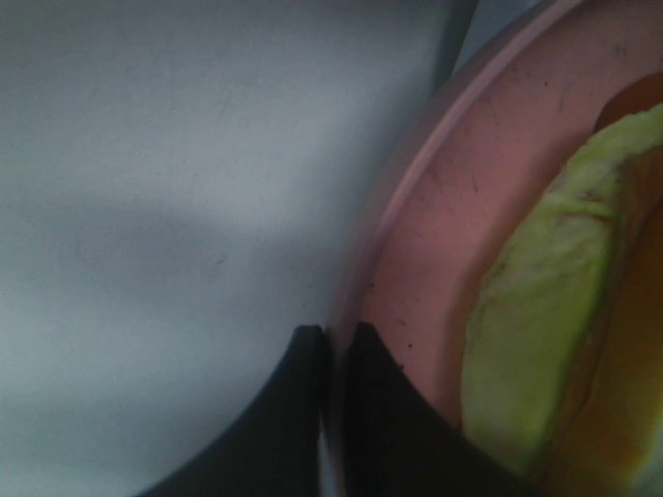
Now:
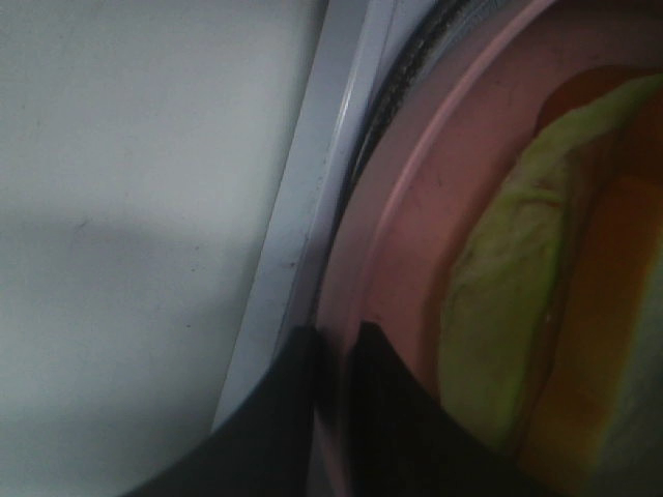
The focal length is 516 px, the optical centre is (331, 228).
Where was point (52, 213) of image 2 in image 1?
[190, 252]
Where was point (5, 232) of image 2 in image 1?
[153, 266]
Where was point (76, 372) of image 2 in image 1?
[194, 389]
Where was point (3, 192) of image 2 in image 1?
[155, 232]
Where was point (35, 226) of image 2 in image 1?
[176, 262]
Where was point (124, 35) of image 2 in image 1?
[264, 103]
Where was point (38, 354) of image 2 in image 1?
[167, 371]
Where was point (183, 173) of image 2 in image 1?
[299, 221]
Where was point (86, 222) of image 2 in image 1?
[216, 260]
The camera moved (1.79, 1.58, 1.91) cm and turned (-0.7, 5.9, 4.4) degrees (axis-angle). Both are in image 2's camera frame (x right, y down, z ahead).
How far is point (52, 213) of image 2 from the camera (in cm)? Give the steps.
Same point in image 1: (190, 252)
Lens distortion: small
Corrected for the turn = (190, 252) rotated by (0.7, -5.9, -4.4) degrees = (133, 260)
Disparity in x = 133 - 52 = 81 px
Pixels from centre = 133 - 331 = -198 px
Depth = (focal length * move right - pixels from centre * move ahead) / disparity = (516 * 1.79 - (-198) * 1.91) / 81 = (923.64 - (-378.18)) / 81 = 1301.82 / 81 = 16.1 cm
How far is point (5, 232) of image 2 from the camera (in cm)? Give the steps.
Same point in image 1: (153, 266)
Lens distortion: small
Corrected for the turn = (153, 266) rotated by (0.7, -5.9, -4.4) degrees = (95, 277)
Disparity in x = 95 - 5 = 90 px
Pixels from centre = 95 - 331 = -236 px
Depth = (focal length * move right - pixels from centre * move ahead) / disparity = (516 * 1.79 - (-236) * 1.91) / 90 = (923.64 - (-450.76)) / 90 = 1374.4 / 90 = 15.3 cm
